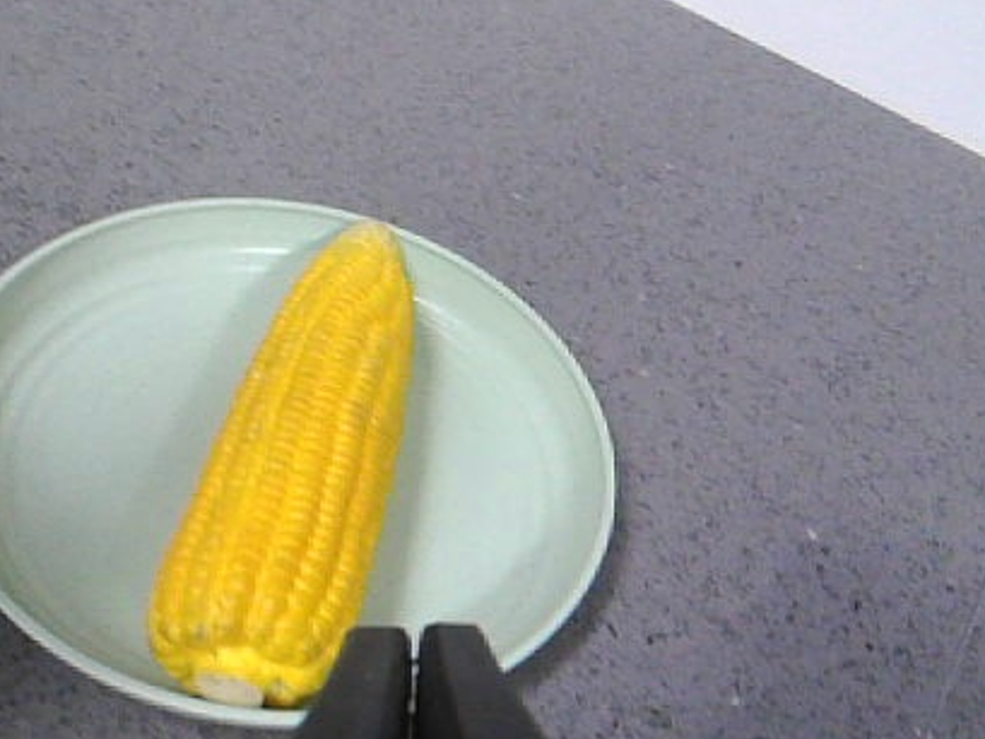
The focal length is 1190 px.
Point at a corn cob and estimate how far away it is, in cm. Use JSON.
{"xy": [266, 564], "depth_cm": 28.8}
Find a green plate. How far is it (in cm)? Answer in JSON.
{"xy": [85, 381], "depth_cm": 36.6}
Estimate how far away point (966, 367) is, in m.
0.476
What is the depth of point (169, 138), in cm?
46.9
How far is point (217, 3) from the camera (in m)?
0.541
